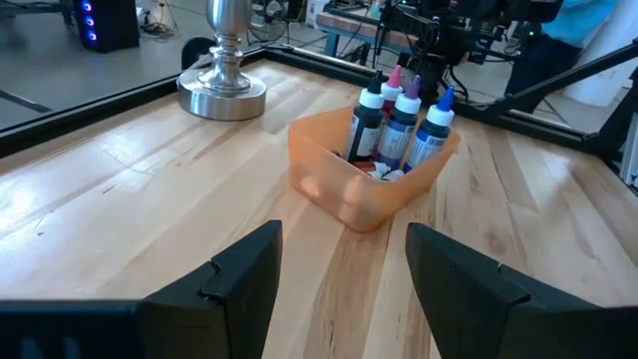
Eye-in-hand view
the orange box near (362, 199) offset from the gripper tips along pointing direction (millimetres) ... 183
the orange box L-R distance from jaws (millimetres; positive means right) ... 28
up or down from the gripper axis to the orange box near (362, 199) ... down
